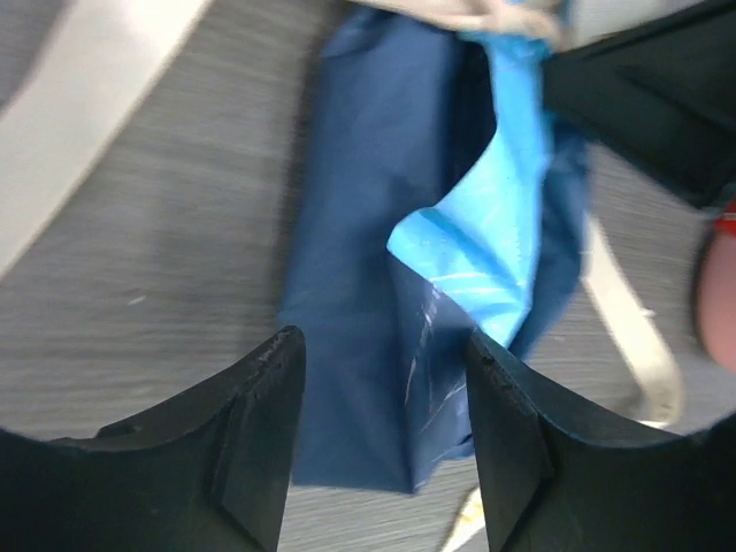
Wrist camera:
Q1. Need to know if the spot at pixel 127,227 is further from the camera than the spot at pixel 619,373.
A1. no

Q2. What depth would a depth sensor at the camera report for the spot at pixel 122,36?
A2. 14.9 centimeters

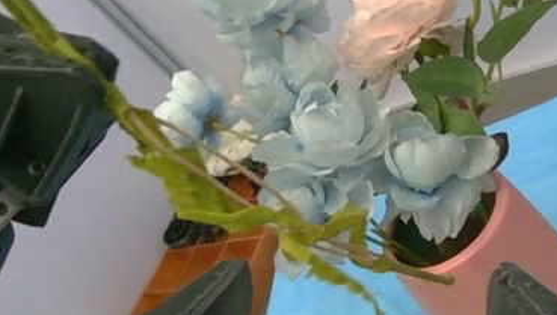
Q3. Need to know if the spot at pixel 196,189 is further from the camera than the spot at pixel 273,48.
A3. no

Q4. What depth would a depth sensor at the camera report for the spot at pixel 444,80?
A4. 32.9 centimeters

